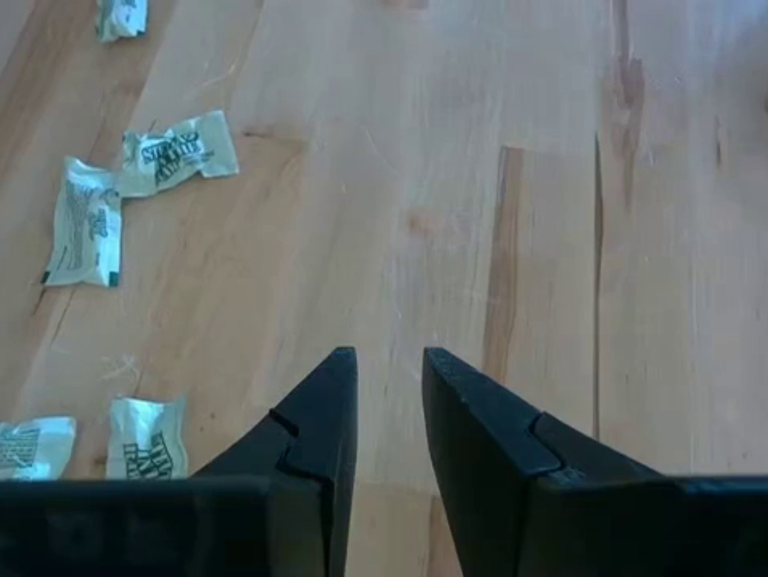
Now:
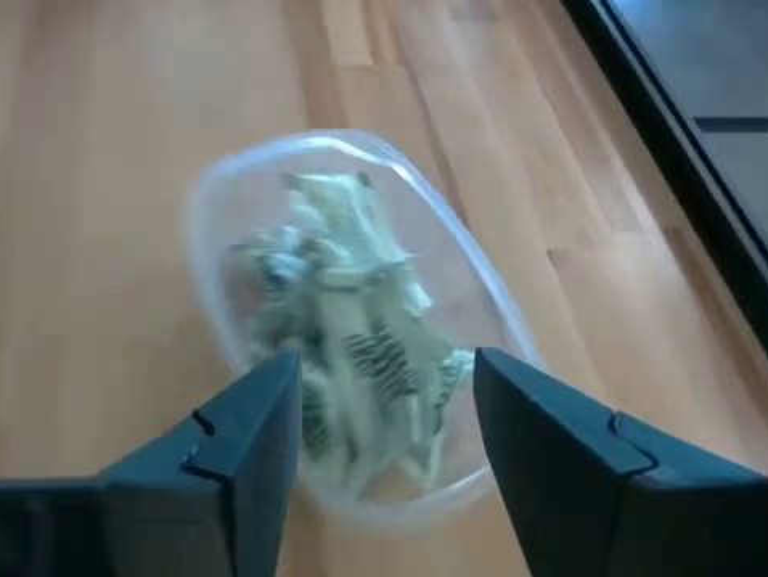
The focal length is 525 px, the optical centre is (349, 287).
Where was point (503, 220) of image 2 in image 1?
out of view
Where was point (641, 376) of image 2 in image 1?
out of view
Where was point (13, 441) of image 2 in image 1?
[653, 67]
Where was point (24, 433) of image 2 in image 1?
[660, 64]
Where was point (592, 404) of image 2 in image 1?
on the gripper
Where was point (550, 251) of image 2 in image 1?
out of view
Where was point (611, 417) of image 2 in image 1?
on the gripper
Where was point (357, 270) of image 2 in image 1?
out of view
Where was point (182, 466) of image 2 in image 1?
on the gripper
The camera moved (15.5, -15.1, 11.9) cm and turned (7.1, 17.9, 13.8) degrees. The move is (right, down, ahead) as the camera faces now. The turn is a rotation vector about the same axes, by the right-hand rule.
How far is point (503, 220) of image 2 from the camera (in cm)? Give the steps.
In image 1: out of view, so can't triangulate
Estimated depth ≈ 26.8 cm
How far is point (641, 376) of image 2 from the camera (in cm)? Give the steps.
In image 1: out of view, so can't triangulate
Estimated depth ≈ 23.5 cm
